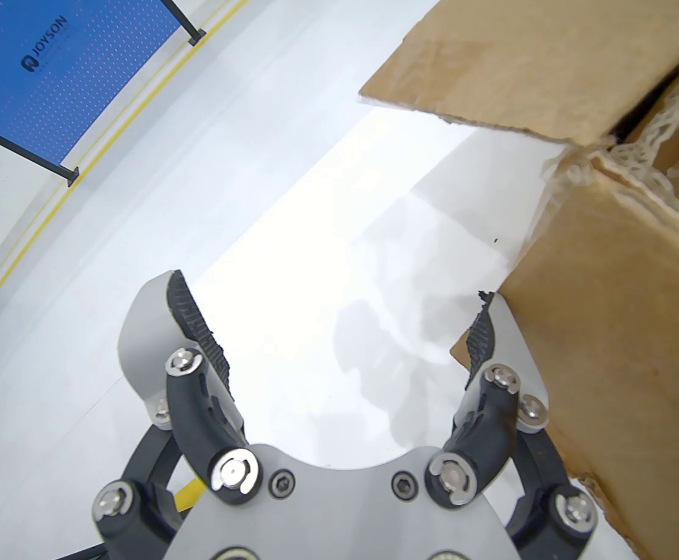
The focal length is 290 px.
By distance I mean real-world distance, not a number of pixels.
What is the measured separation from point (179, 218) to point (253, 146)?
53.4 cm

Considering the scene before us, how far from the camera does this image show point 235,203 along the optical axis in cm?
136.0

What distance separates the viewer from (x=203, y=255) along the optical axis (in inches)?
53.01

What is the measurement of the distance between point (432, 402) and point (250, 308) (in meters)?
0.184

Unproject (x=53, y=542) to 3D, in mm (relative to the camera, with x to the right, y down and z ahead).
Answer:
(-1417, 1296, 1231)

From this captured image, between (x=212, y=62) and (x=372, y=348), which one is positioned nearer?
(x=372, y=348)

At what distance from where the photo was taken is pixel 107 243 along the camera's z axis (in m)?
1.670

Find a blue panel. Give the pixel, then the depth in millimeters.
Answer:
(54, 45), 1601 millimeters

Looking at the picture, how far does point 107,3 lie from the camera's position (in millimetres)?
1620

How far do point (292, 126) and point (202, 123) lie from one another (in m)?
0.656

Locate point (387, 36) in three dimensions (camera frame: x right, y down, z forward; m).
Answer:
(0.221, -1.123, 1.299)

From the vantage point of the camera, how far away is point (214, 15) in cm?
196.7

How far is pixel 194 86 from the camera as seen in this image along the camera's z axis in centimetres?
179.5

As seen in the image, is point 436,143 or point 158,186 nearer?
point 436,143

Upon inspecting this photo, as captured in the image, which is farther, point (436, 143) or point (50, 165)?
point (50, 165)

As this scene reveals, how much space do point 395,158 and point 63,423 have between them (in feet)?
6.743

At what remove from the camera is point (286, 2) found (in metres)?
1.695

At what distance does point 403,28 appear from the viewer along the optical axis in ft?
4.194
